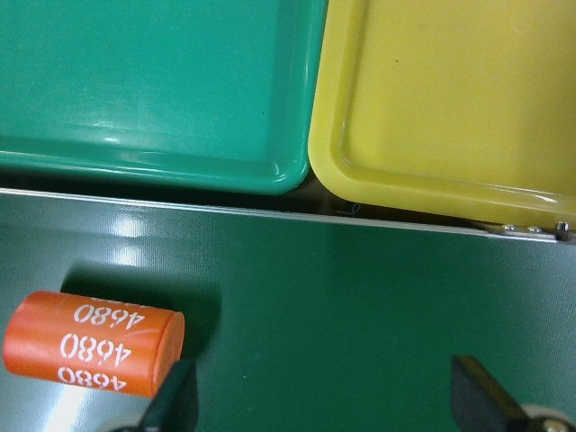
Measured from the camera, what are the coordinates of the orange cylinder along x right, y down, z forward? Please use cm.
(-10.8, 6.2, 20.8)
